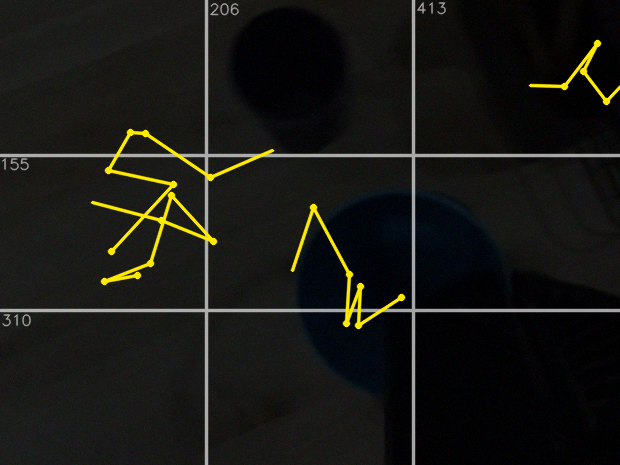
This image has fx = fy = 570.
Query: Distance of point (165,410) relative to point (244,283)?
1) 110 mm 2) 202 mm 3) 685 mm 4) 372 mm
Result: 1
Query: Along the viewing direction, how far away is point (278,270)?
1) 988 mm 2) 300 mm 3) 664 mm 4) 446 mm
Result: 4
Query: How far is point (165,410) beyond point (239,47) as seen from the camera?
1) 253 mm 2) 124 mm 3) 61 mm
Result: 3
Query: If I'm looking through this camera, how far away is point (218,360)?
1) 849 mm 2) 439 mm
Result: 2
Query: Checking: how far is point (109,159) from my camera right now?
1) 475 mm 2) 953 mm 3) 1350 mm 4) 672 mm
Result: 1
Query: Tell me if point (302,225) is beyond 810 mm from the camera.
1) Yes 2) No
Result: 2
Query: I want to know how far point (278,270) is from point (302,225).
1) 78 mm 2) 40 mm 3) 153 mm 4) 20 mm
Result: 2
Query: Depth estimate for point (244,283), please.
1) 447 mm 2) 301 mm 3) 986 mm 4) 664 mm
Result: 1
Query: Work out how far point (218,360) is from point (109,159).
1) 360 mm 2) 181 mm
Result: 2
